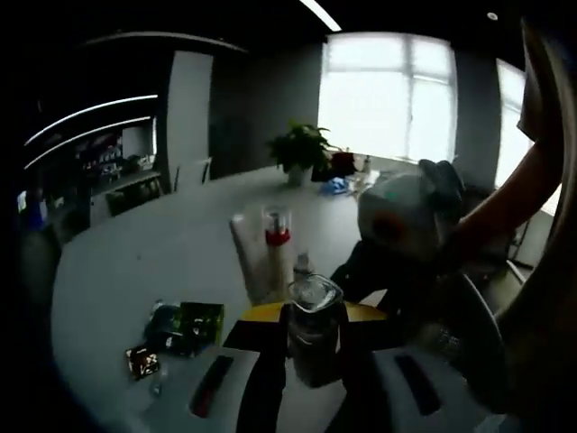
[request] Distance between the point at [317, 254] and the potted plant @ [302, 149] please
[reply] 0.670 m
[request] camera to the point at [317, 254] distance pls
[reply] 0.470 m
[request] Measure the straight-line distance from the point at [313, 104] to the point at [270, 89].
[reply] 0.727 m
